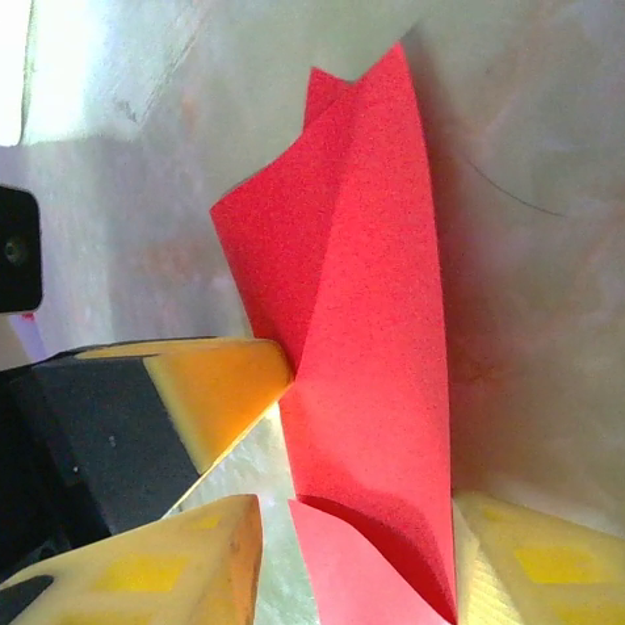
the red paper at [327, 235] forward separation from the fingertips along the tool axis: 2 inches
